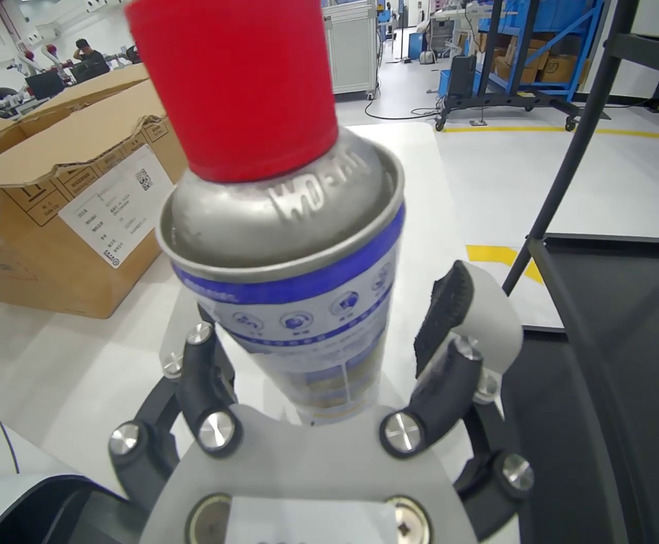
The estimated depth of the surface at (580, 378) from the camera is 24 inches.
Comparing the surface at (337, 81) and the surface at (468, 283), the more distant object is the surface at (337, 81).
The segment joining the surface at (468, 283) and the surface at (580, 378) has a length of 36 inches.
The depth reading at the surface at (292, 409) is 7 inches.
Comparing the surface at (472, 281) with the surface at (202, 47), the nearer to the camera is the surface at (202, 47).
